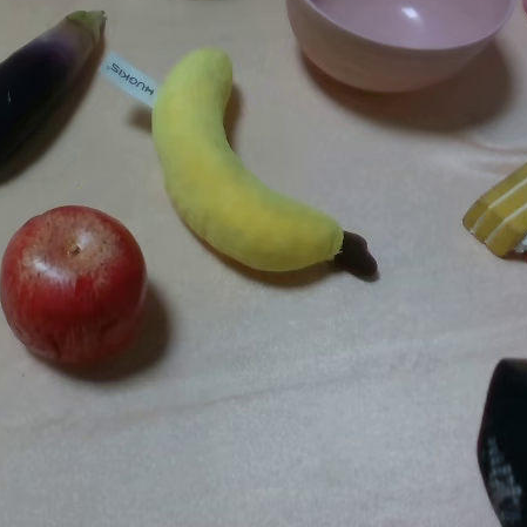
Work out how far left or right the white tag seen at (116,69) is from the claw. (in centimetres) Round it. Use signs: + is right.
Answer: -3
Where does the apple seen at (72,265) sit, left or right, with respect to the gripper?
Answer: left
